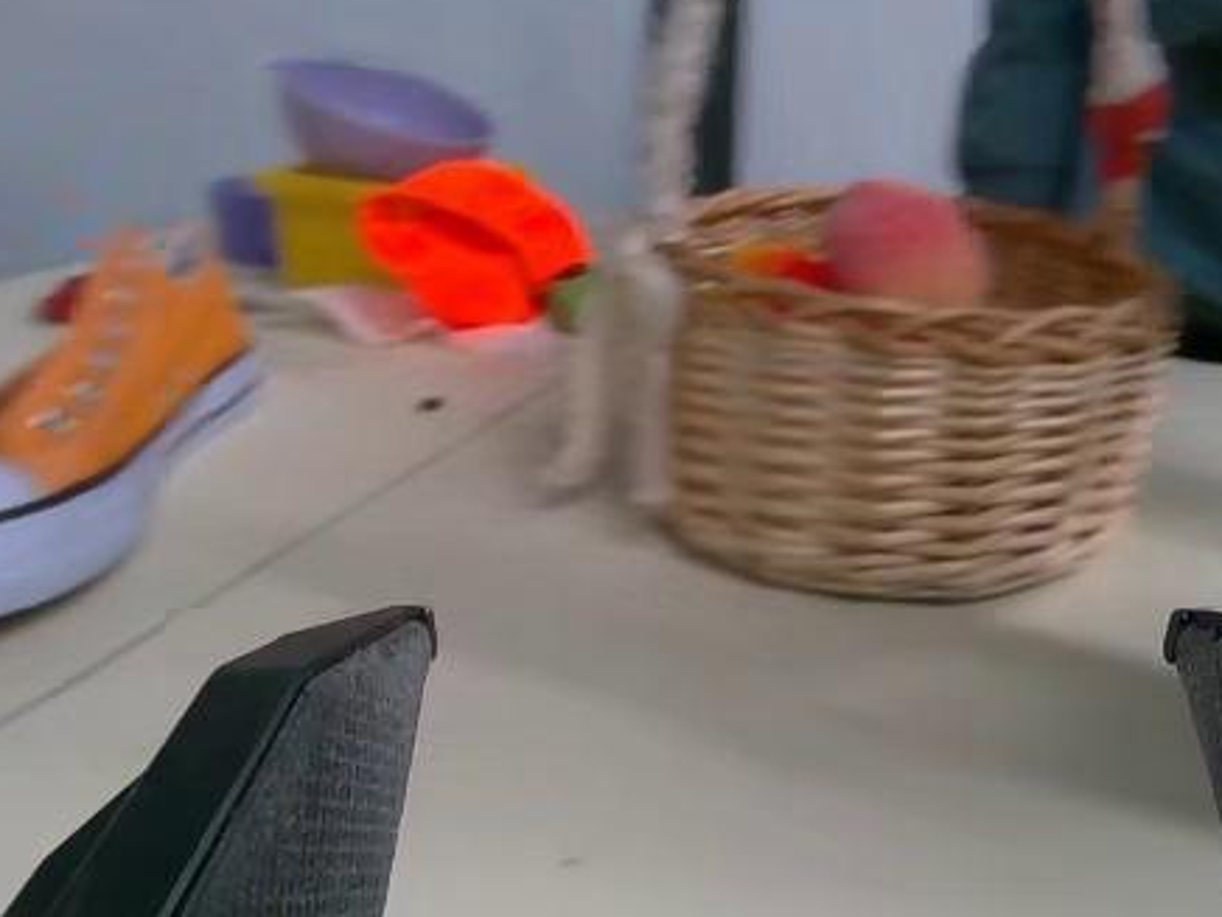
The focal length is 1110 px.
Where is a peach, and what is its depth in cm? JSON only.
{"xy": [901, 242], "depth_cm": 40.1}
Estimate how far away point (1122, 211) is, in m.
0.43
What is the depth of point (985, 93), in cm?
76.4
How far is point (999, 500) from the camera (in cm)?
34.7
